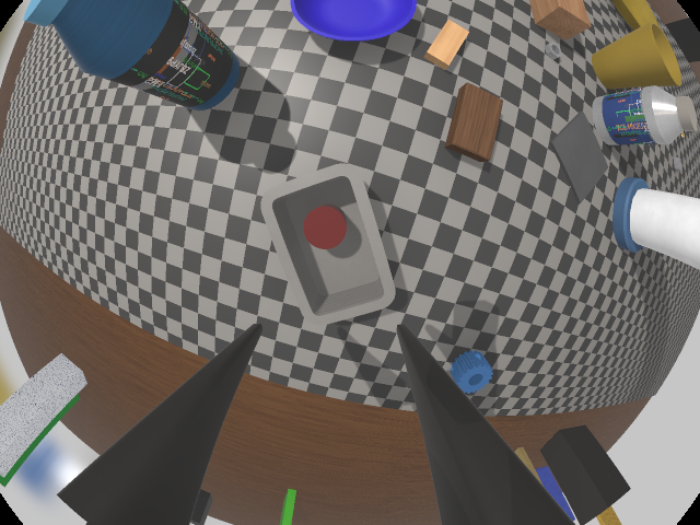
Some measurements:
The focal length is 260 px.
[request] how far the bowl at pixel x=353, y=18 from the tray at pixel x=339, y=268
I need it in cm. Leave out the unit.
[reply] 20.5
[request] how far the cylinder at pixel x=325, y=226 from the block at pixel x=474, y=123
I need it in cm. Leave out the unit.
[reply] 13.0
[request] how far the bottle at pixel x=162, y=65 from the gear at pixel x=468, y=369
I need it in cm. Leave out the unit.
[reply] 31.5
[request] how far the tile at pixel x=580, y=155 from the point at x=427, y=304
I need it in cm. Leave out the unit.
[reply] 21.2
